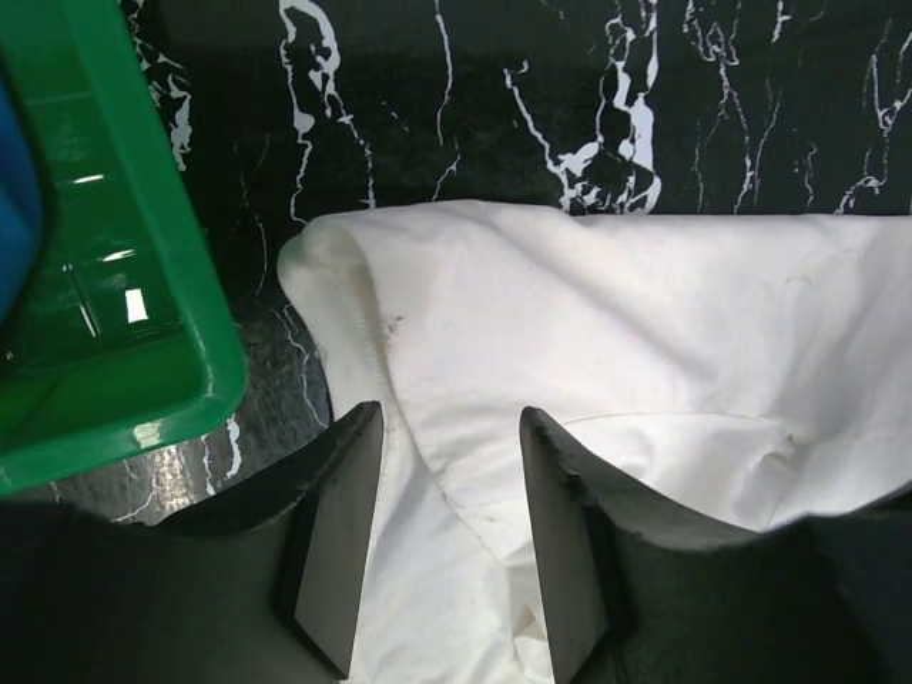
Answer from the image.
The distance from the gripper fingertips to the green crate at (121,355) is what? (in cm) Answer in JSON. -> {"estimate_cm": 12.4}
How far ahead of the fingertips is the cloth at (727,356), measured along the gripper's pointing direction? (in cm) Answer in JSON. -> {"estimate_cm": 9.9}
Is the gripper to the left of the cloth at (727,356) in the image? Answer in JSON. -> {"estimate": true}
